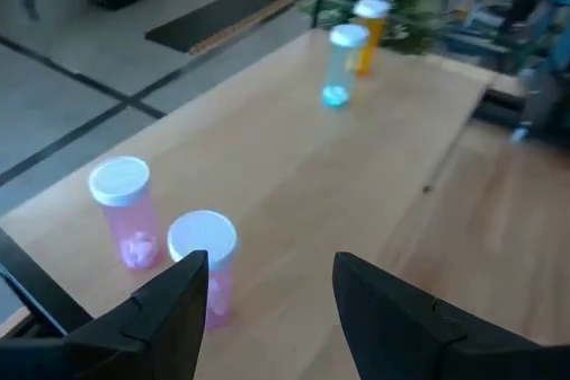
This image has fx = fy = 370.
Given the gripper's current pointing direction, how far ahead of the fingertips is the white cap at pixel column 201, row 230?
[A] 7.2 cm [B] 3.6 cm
[B]
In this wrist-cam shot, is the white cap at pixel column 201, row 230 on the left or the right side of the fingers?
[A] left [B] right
[A]
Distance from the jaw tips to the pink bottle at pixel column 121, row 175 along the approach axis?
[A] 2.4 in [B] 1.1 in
[A]
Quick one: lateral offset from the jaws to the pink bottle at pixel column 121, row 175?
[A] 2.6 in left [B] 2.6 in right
[A]
